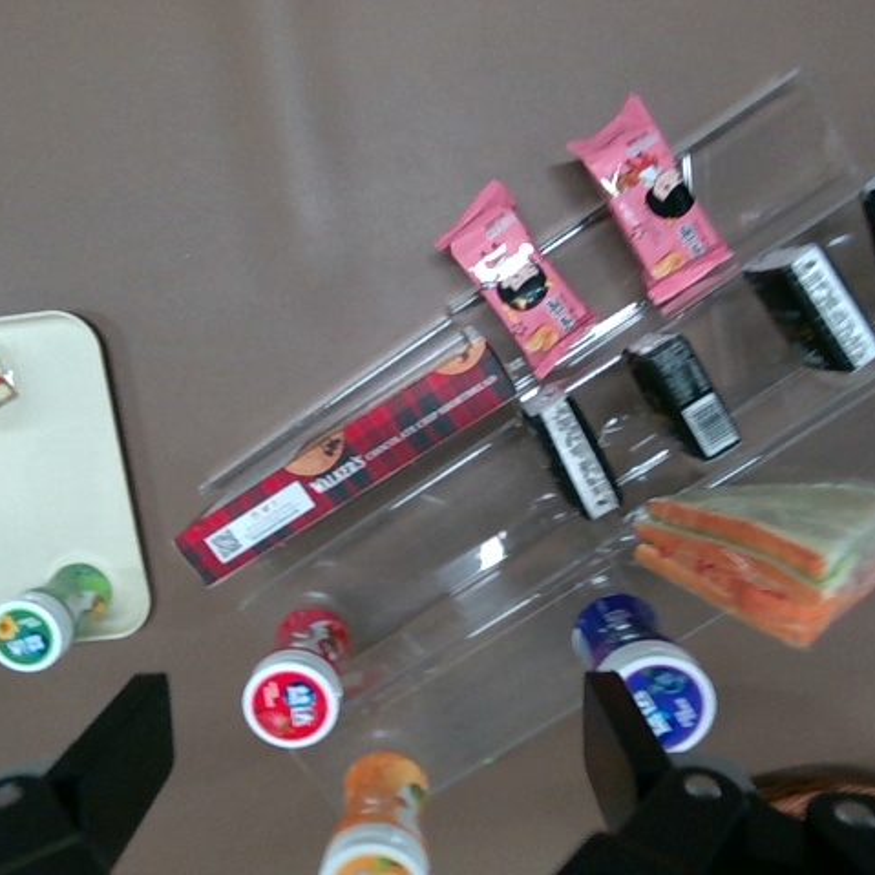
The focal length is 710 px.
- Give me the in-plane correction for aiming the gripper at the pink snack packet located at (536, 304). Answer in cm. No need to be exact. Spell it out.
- Right by eight centimetres / up by ten centimetres.
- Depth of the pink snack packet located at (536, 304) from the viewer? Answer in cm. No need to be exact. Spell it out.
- Forty-seven centimetres.
